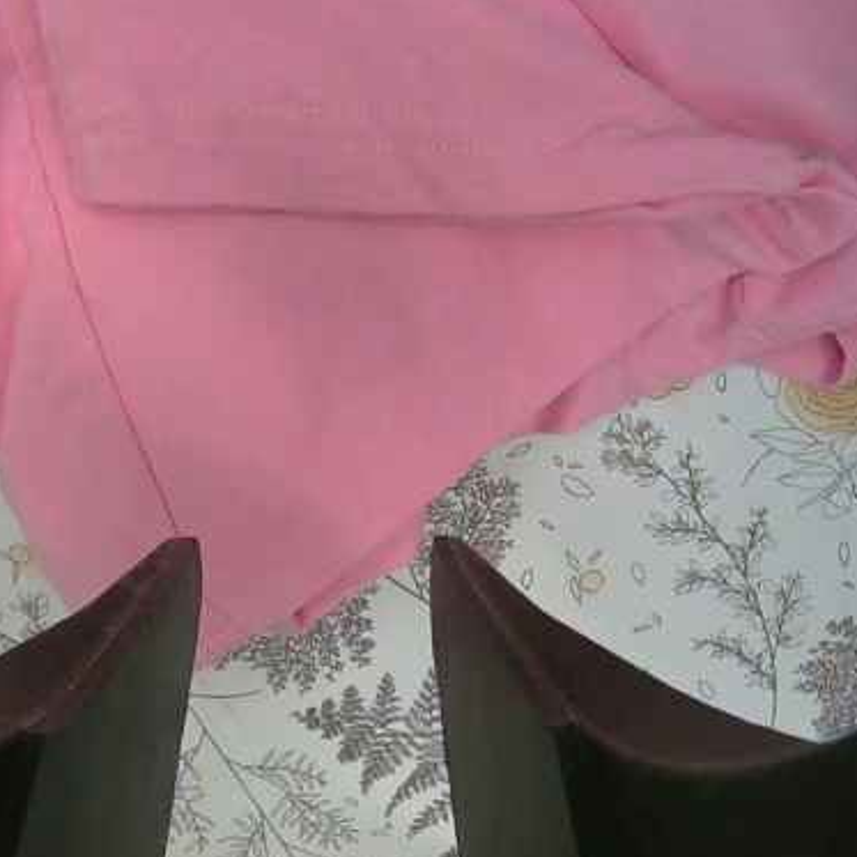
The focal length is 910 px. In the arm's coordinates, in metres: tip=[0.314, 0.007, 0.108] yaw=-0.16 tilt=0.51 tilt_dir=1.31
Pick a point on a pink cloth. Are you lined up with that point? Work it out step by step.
Pink cloth: pixel (272, 196)
Where the gripper would land: (301, 410)
Offset right in the picture ≈ -0.006 m
Offset up in the picture ≈ 0.051 m
Picture right, in the arm's axes = (cos(yaw), sin(yaw)) = (cos(-0.16), sin(-0.16)) = (0.987, -0.159)
Picture up, in the arm's axes = (-sin(yaw), cos(yaw)) = (0.159, 0.987)
Move = offset right · picture right + offset up · picture up = -0.006 · (0.987, -0.159) + 0.051 · (0.159, 0.987) = (0.002, 0.051) m
Target = tip + move = (0.314, 0.007) + (0.002, 0.051) = (0.316, 0.058) m
Length of the move = √(0.002² + 0.051²) = 0.051 m
Lined up (within 0.02 m)? 0.051 ≥ 0.02, so no
